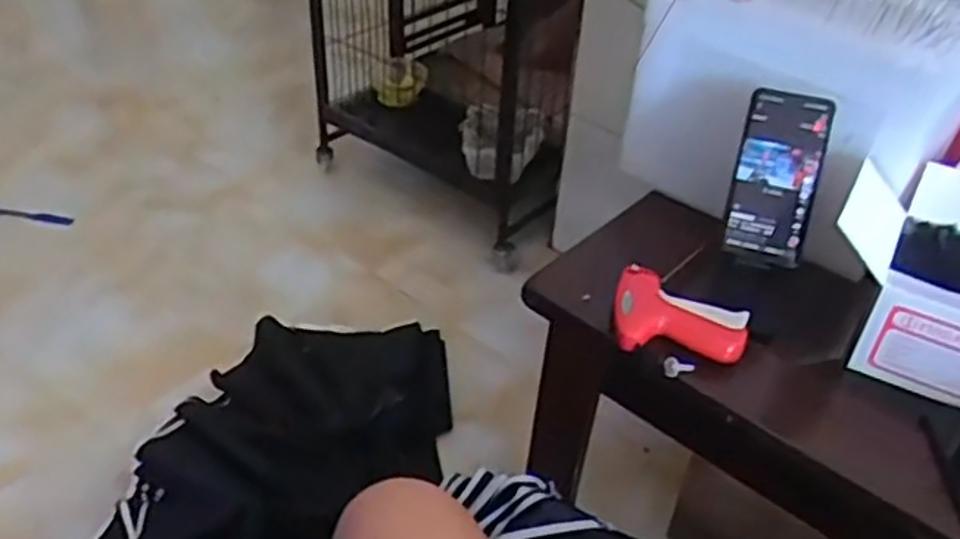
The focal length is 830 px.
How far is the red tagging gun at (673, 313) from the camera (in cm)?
75.2
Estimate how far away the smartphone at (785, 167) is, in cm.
73.4
